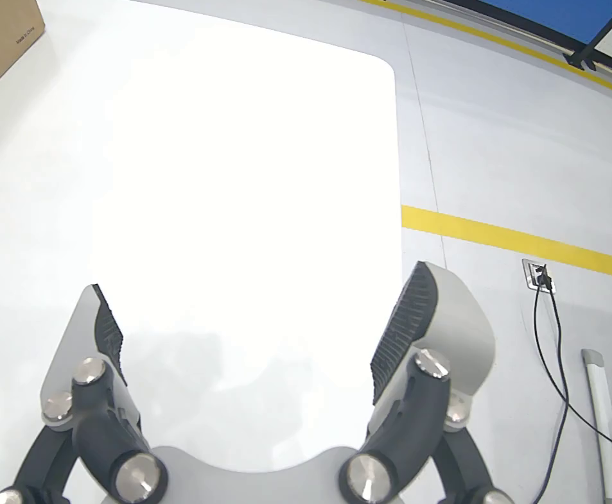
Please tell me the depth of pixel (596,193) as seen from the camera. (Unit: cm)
160.4
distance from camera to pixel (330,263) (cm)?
27.4
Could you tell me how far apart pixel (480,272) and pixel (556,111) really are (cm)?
144.3
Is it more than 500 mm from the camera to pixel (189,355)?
no
